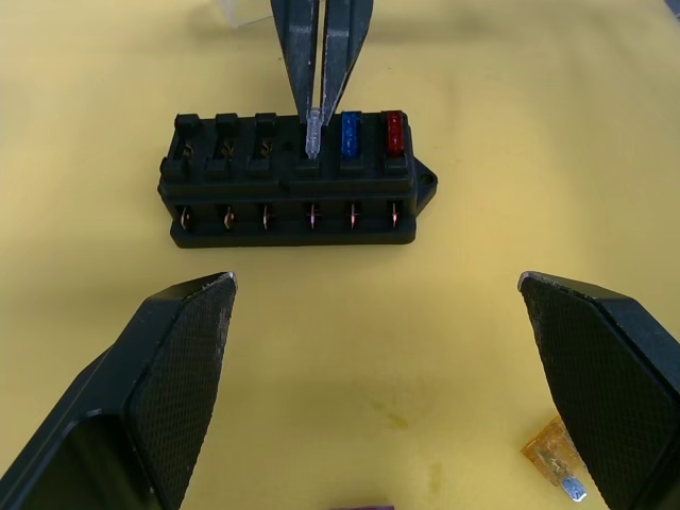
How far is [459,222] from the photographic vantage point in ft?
0.527

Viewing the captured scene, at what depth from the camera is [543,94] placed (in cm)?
19.4

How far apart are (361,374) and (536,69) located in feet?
0.562

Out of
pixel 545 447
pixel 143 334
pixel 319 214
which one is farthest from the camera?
pixel 319 214

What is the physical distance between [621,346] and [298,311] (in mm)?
101

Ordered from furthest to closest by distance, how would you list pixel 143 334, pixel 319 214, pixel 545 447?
pixel 319 214 → pixel 545 447 → pixel 143 334

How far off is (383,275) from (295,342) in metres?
0.039

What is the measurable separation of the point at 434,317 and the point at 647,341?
0.080 m

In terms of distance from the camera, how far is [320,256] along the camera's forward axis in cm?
15.8

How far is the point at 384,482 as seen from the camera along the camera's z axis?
0.387ft

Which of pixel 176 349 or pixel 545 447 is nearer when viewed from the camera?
pixel 176 349

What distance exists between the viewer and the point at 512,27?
22.2 centimetres

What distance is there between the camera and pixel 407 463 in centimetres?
12.0

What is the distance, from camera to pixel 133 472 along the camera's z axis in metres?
0.059

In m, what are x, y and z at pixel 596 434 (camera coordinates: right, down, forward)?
(0.044, 0.031, 0.071)

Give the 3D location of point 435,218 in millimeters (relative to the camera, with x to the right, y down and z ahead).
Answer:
(37, -14, 163)

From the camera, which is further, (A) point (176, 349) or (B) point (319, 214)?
(B) point (319, 214)

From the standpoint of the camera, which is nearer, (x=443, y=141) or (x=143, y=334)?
(x=143, y=334)

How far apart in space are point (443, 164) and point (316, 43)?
0.071m

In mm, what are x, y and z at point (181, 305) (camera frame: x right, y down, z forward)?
(-28, 9, 73)

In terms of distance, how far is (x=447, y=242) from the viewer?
157mm

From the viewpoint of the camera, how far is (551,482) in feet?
0.375

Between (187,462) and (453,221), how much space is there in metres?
0.124
